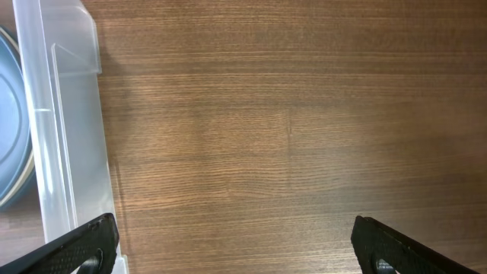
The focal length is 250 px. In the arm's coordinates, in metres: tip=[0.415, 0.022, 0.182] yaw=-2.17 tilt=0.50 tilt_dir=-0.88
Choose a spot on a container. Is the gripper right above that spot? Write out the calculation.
Container: pixel (56, 27)
Spot straight below the gripper: (217, 174)
Gap right in the image ~ -0.116 m
Gap up in the image ~ 0.111 m
Image right, in the arm's axes = (cos(yaw), sin(yaw)) = (cos(-2.17), sin(-2.17)) = (-0.564, -0.826)
Image up, in the arm's axes = (-sin(yaw), cos(yaw)) = (0.826, -0.564)
Move = gap right * image right + gap up * image up = -0.116 * (-0.564, -0.826) + 0.111 * (0.826, -0.564) = (0.157, 0.033) m
Target = tip + move = (0.415, 0.022) + (0.157, 0.033) = (0.572, 0.055) m
Distance to move = sqrt(0.157**2 + 0.033**2) = 0.160 m
Lined up (within 0.02 m)? 0.160 >= 0.02, so no
